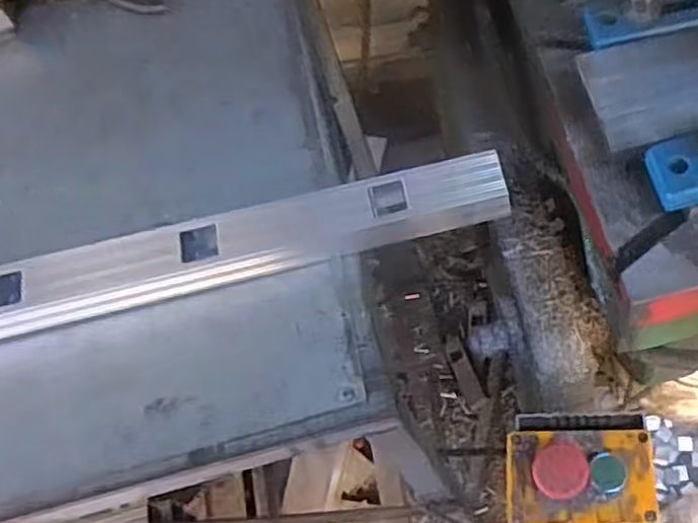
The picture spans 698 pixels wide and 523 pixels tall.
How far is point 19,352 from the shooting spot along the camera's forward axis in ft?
1.901

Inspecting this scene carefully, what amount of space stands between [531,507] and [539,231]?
394 mm

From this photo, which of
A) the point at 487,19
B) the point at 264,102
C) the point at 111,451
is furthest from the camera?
the point at 487,19

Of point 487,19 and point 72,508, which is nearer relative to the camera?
point 72,508

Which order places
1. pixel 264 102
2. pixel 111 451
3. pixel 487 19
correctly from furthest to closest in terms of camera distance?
1. pixel 487 19
2. pixel 264 102
3. pixel 111 451

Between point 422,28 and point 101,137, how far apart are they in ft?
1.696

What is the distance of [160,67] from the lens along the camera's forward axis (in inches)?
26.64

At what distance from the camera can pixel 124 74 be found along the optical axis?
0.690m

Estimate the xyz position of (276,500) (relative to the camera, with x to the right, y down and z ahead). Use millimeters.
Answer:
(-103, 378, 1186)

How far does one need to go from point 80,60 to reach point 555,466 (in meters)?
0.540

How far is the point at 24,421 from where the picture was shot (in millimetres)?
556

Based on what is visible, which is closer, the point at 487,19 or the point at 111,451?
the point at 111,451

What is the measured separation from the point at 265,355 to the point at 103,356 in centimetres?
11.7

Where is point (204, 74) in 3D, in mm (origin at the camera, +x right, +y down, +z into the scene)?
(-112, -155, 659)

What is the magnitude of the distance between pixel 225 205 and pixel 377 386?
7.51 inches

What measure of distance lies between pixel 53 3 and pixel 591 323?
600 mm

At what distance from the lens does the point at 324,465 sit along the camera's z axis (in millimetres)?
1243

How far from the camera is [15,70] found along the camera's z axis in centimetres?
73.4

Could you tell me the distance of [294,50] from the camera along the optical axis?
65.1cm

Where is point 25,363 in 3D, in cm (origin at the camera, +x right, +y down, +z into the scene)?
(-21.6, 7.3, 57.5)

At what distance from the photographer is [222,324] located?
530 mm

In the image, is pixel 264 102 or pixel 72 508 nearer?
pixel 72 508

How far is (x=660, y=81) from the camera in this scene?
0.537 metres
